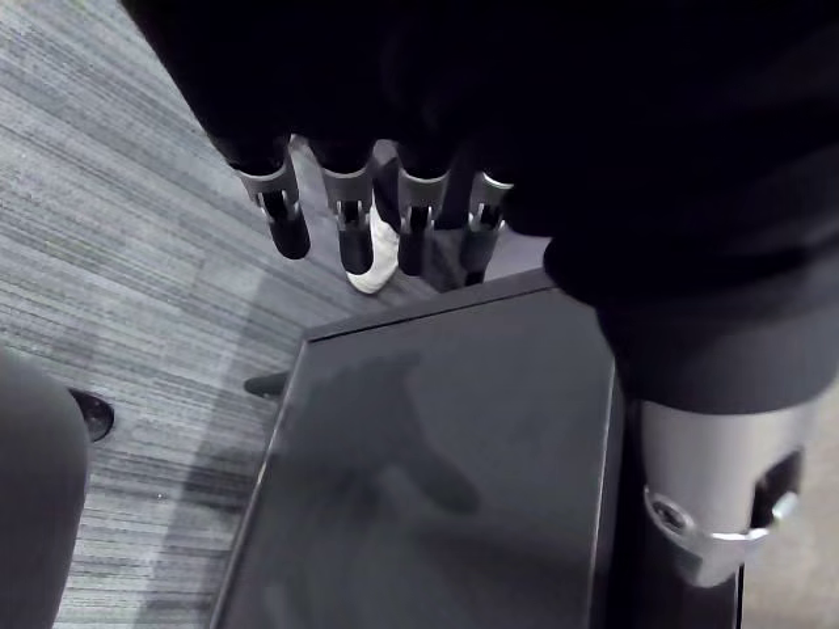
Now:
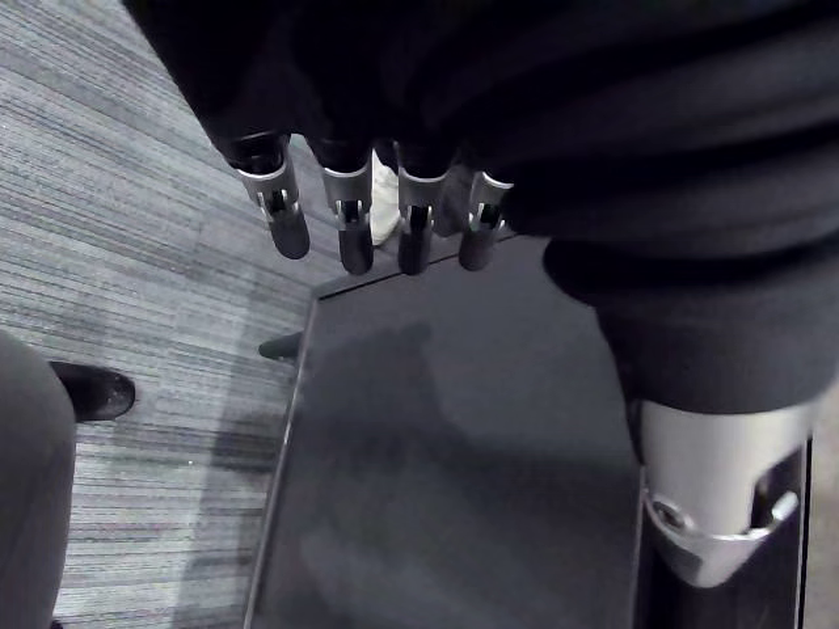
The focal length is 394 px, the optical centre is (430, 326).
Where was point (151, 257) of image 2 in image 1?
[149, 288]
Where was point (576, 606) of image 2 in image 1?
out of view
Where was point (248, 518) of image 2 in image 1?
[212, 560]
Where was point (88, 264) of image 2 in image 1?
[86, 290]
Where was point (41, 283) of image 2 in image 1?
[36, 305]
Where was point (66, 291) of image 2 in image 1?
[59, 314]
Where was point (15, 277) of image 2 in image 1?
[11, 296]
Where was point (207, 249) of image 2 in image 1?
[206, 285]
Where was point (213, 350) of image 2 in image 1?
[198, 382]
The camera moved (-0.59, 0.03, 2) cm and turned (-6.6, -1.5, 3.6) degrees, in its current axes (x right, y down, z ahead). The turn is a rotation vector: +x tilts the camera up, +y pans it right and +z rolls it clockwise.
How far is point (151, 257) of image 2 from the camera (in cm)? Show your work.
Match in image 1: (149, 288)
Lens distortion: small
Corrected for the turn = (149, 288) rotated by (6.6, 1.5, -3.6) degrees = (157, 260)
Disparity in x = 157 − 151 = 6 px, too small to triangulate
Estimated depth ≈ 52.6 cm
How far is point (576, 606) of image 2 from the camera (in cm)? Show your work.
Match in image 1: out of view, so can't triangulate
Estimated depth ≈ 15.4 cm
